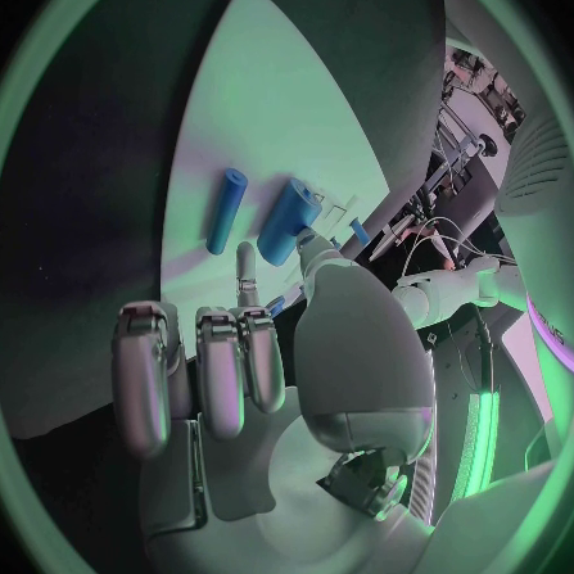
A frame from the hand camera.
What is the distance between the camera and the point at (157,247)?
Roughly 9.8 cm.
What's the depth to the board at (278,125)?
Roughly 8.7 cm.
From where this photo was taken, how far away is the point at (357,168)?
Roughly 17.4 cm.
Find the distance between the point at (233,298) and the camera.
Roughly 22.6 cm.
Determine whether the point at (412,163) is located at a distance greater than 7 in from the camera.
Yes.
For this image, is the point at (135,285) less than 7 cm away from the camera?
No.
